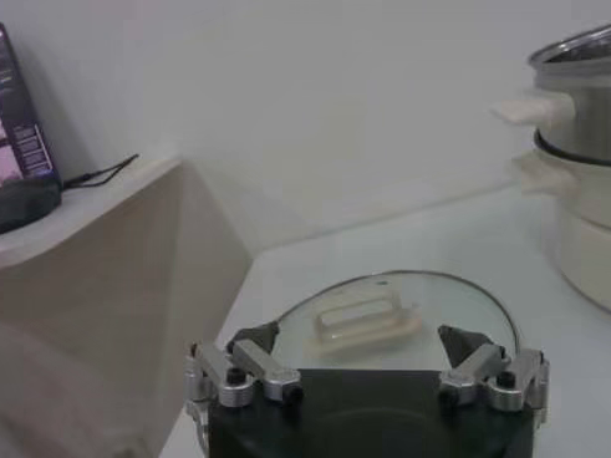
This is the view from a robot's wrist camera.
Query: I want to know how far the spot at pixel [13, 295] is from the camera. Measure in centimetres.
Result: 88.2
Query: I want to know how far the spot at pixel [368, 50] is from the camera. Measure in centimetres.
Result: 59.2
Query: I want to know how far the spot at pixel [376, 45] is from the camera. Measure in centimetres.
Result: 58.7
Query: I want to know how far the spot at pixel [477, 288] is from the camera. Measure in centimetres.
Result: 43.0
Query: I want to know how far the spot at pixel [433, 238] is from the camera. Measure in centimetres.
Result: 56.7
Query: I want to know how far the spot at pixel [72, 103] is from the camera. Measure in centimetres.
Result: 70.4
